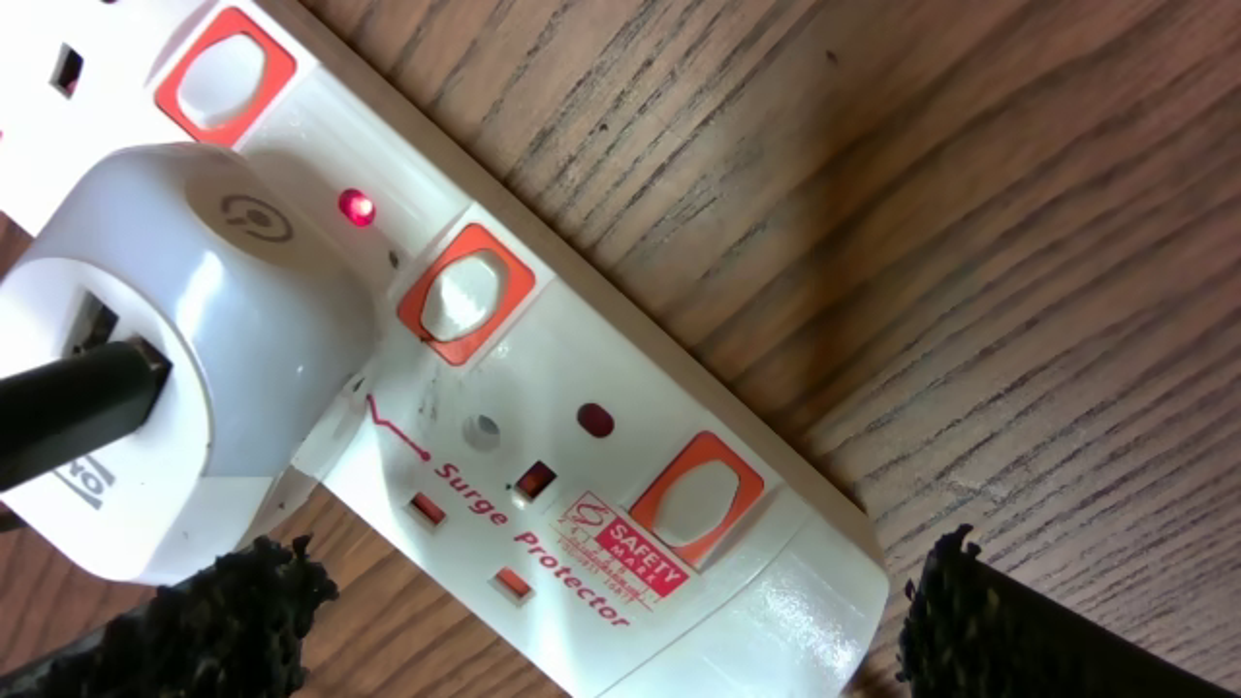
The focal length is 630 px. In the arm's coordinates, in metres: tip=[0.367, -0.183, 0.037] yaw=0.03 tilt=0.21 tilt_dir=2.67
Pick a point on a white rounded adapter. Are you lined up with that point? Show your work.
White rounded adapter: pixel (194, 369)
Going straight down, the gripper lands at: (635, 505)
Gap right in the picture: about -0.051 m
Gap up in the picture: about 0.036 m
Picture right, in the arm's axes = (cos(yaw), sin(yaw)) = (cos(0.03), sin(0.03)) = (1.000, 0.030)
Picture up, in the arm's axes = (-sin(yaw), cos(yaw)) = (-0.030, 1.000)
Move = gap right * picture right + gap up * picture up = -0.051 * (1.000, 0.030) + 0.036 * (-0.030, 1.000) = (-0.052, 0.034) m
Goal = tip + move = (0.367, -0.183) + (-0.052, 0.034) = (0.315, -0.149) m
Distance to move = sqrt((-0.052)^2 + 0.034^2) = 0.062 m
Lined up (within 0.02 m)? 0.062 >= 0.02, so no
